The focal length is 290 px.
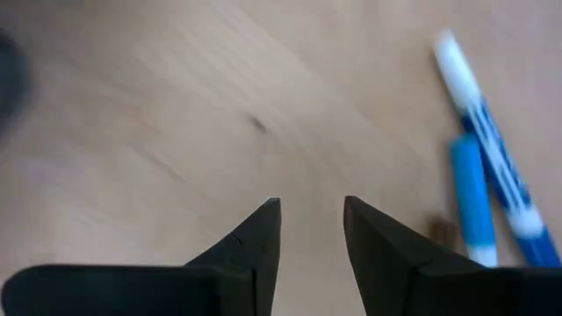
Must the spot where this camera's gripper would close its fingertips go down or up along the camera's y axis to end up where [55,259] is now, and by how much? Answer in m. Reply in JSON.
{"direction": "down", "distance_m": 0.035}

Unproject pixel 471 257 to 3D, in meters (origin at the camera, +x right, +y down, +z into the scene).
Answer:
(0.091, 0.047, 0.135)

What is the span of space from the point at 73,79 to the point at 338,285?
6.65 inches

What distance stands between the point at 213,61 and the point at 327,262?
114mm

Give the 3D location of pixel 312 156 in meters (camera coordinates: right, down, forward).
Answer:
(0.014, -0.002, 0.137)

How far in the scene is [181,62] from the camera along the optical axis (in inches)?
5.33

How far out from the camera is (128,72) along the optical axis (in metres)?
0.138

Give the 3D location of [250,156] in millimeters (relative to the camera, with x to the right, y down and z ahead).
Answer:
(-15, -2, 139)

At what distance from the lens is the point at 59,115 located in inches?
5.63

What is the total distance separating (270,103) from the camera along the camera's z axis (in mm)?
135

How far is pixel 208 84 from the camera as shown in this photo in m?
0.136

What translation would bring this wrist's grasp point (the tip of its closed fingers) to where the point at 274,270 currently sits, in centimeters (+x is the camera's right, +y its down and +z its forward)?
(-1.3, 1.5, -2.3)

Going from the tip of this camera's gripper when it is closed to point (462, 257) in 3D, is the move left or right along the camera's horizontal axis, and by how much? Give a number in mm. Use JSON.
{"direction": "right", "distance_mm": 29}

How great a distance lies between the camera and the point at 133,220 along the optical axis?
0.147 meters

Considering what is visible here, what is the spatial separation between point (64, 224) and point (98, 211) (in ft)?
0.069

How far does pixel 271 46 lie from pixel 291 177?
6.2 centimetres

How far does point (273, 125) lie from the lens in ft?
0.448

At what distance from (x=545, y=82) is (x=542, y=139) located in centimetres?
2.5

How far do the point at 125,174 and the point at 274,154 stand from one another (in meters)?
0.077

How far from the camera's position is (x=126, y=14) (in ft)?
0.441

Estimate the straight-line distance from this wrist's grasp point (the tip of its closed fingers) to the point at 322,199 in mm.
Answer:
32

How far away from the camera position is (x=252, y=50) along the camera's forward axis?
13.2 cm
